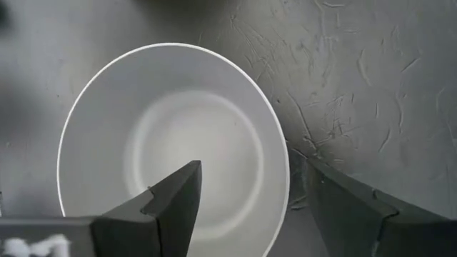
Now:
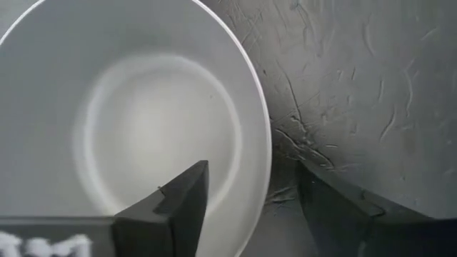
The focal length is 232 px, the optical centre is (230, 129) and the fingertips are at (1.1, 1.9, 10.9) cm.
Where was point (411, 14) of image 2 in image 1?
[396, 49]
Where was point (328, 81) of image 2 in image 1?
[332, 106]
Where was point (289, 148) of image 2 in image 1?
[304, 163]
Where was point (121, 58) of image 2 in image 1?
[163, 95]
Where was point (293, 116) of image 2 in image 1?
[304, 136]
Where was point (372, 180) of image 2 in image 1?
[375, 187]
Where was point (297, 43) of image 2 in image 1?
[304, 76]
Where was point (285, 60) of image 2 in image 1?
[295, 90]
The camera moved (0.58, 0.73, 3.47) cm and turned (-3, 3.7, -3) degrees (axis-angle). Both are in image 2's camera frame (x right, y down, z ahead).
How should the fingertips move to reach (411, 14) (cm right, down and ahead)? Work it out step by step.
In image 1: (396, 49)
Lens distortion: small
Without the rotation = (396, 49) rotated by (3, -3.7, 3) degrees = (381, 47)
Parallax in y = 47 - 14 = 33 px
Pixels from centre = 47 - 129 = -82 px
Depth = (focal length * move down - pixels from centre * move ahead) / parallax = (232 * 0.73 - (-82) * 3.47) / 33 = (169.36 - (-284.54)) / 33 = 453.9 / 33 = 13.8 cm
Right of the camera = (x - centre x) * depth / focal length = (411 - 230) * 13.8 / 232 = 10.8 cm
Down from the camera = (y - centre y) * depth / focal length = (14 - 129) * 13.8 / 232 = -6.8 cm
Offset = (right, down, depth) - fingertips = (10.8, -6.8, 13.8) - (1.1, 1.9, 10.9) = (9.7, -8.7, 2.9) cm
Between the fingers? no
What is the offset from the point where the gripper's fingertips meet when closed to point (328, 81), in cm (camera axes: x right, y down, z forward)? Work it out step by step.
In image 1: (332, 106)
Lens distortion: small
Without the rotation = (332, 106) rotated by (3, -3.7, 3) degrees = (316, 99)
Parallax in y = 99 - 81 = 18 px
Pixels from centre = 99 - 129 = -30 px
Depth = (focal length * move down - pixels from centre * move ahead) / parallax = (232 * 0.73 - (-30) * 3.47) / 18 = (169.36 - (-104.1)) / 18 = 273.46 / 18 = 15.2 cm
Right of the camera = (x - centre x) * depth / focal length = (328 - 230) * 15.2 / 232 = 6.4 cm
Down from the camera = (y - centre y) * depth / focal length = (81 - 129) * 15.2 / 232 = -3.1 cm
Offset = (right, down, depth) - fingertips = (6.4, -3.1, 15.2) - (1.1, 1.9, 10.9) = (5.3, -5.0, 4.3) cm
Between the fingers? no
